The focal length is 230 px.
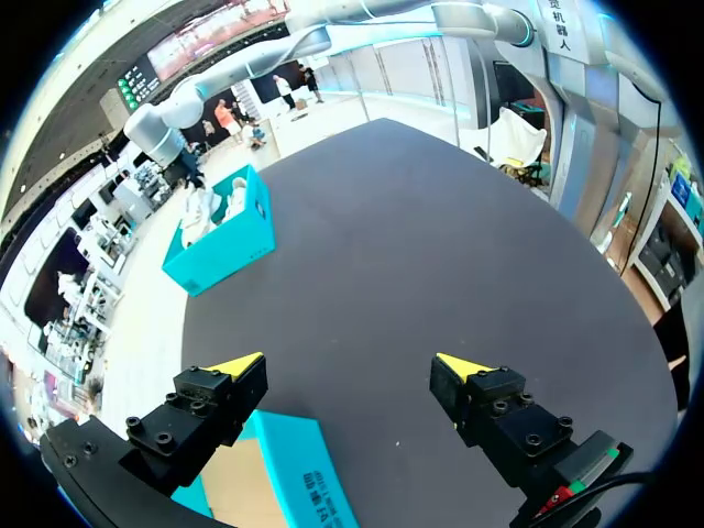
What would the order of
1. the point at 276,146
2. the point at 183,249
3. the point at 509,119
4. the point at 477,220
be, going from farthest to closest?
1. the point at 276,146
2. the point at 509,119
3. the point at 183,249
4. the point at 477,220

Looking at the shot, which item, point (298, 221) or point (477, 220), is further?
point (298, 221)

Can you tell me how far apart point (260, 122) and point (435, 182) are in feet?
23.55

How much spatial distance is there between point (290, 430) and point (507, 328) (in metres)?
0.33

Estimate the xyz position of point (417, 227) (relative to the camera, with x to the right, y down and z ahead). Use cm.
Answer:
(14.2, -8.9, 46.9)

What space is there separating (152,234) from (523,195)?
6.07m

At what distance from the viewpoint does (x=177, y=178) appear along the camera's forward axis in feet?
1.71

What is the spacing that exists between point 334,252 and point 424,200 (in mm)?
243

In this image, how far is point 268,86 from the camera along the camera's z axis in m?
5.17

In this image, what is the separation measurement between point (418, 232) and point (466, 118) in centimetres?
322.0

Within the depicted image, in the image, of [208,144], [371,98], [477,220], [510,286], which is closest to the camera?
[510,286]

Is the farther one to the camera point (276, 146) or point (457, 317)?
point (276, 146)

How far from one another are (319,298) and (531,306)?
38.2 cm

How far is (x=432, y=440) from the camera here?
23.3 cm

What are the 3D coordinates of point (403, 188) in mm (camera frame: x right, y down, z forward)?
(137, -208, 564)

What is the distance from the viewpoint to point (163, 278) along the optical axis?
238.1 centimetres

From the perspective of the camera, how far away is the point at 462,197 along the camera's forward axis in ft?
1.59

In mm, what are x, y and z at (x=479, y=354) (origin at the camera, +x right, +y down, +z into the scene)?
(187, 124, 284)

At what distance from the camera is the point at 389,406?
0.28 meters

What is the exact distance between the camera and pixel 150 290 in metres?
2.37

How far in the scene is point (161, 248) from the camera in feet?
10.07

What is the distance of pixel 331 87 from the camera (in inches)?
226.28

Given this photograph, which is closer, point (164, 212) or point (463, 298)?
point (463, 298)
